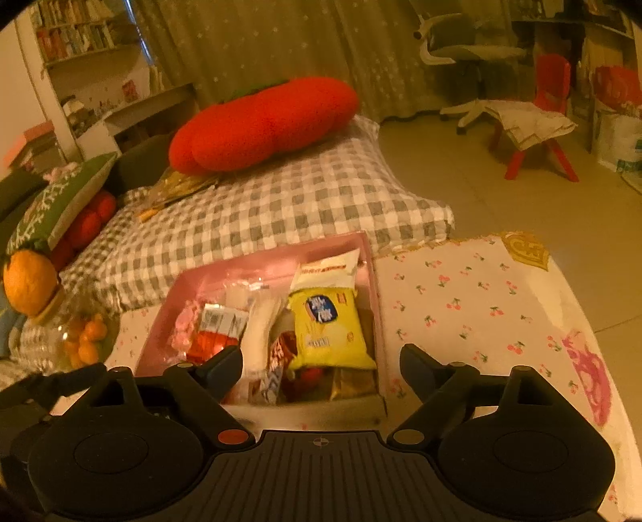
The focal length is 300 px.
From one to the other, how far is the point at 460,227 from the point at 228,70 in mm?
1718

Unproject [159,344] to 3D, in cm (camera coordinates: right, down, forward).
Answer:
(-19.0, 7.9, 31.0)

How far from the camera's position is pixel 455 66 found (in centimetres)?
136.3

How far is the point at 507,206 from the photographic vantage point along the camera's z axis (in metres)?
0.855

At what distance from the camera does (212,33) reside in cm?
133.4

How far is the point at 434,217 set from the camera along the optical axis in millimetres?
348

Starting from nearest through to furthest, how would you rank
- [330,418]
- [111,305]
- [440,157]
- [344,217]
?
1. [330,418]
2. [344,217]
3. [111,305]
4. [440,157]

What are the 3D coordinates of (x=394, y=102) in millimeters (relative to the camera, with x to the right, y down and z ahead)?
(470, -1130, 1672)

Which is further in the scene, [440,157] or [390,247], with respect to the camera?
[440,157]

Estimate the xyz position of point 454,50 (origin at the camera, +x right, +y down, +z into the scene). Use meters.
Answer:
(0.668, -1.139, 1.073)

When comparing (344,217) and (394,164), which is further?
(394,164)

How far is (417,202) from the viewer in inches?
13.99

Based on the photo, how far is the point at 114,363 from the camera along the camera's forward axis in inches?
14.06

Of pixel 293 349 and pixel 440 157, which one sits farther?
pixel 440 157

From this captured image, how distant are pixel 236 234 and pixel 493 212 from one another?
0.839 metres

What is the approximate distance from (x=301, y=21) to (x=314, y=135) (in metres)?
1.558

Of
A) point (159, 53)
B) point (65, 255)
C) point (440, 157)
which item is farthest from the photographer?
point (159, 53)

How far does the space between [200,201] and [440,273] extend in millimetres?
399

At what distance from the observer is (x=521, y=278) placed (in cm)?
27.2

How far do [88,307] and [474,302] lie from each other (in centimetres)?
53.8

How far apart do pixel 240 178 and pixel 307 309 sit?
1.125 feet

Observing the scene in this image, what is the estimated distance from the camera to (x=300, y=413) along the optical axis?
0.673 ft

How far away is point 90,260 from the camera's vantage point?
0.539 meters
